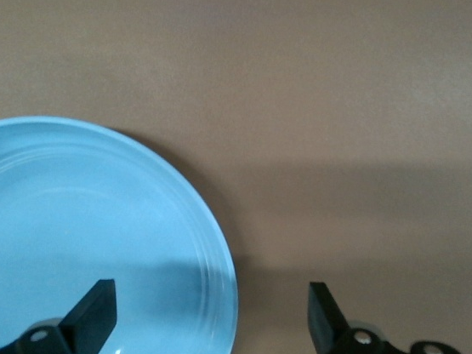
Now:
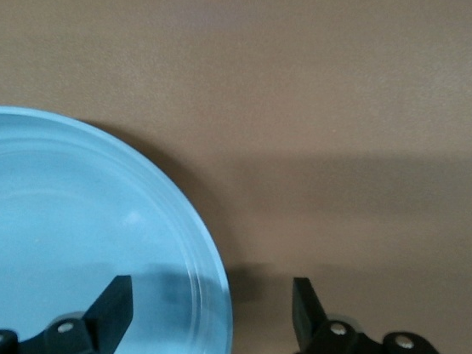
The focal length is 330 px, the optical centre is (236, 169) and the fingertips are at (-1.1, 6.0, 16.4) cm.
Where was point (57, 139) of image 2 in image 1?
[86, 144]
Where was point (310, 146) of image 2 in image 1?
[306, 152]
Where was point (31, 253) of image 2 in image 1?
[61, 244]
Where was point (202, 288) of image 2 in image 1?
[211, 277]
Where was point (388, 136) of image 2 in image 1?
[373, 144]
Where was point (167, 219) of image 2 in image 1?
[181, 215]
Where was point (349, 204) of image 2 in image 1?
[340, 203]
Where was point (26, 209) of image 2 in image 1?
[57, 205]
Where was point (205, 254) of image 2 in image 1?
[215, 246]
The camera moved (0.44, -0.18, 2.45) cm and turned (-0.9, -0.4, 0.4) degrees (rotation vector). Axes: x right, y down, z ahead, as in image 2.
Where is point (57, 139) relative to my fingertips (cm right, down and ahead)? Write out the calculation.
Same point in image 1: (86, 144)
Lens distortion: small
Without the rotation = (86, 144) rotated by (0.9, 0.4, -0.4) degrees = (88, 140)
Parallax in x = 88 - 57 = 31 px
Pixels from centre = 88 - 236 = -148 px
Depth = (focal length × move right - pixels from centre × move ahead) / parallax = (330 × 0.44 - (-148) × 2.45) / 31 = (145.2 - (-362.6)) / 31 = 507.8 / 31 = 16.4 cm
Right of the camera = (x - centre x) × depth / focal length = (57 - 236) × 16.4 / 330 = -8.9 cm
Down from the camera = (y - centre y) × depth / focal length = (139 - 169) × 16.4 / 330 = -1.5 cm
From the fingertips = (right, down, depth) - fingertips = (-8.9, -1.5, 16.4) - (-1.1, 6.0, 16.4) = (-7.8, -7.5, 0.0) cm
Is that point where the fingertips would close? no
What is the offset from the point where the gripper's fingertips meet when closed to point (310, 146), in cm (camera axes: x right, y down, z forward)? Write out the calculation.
Same point in image 1: (306, 152)
Lens distortion: small
Without the rotation = (306, 152) rotated by (0.9, 0.4, -0.4) degrees = (308, 146)
Parallax in x = 308 - 310 = -2 px, too small to triangulate
Depth ≈ 16.5 cm
Right of the camera = (x - centre x) × depth / focal length = (310 - 236) × 16.5 / 330 = 3.7 cm
Down from the camera = (y - centre y) × depth / focal length = (146 - 169) × 16.5 / 330 = -1.1 cm
From the fingertips = (right, down, depth) - fingertips = (3.7, -1.1, 16.5) - (-1.1, 6.0, 16.4) = (4.8, -7.1, 0.1) cm
Is that point where the fingertips would close? no
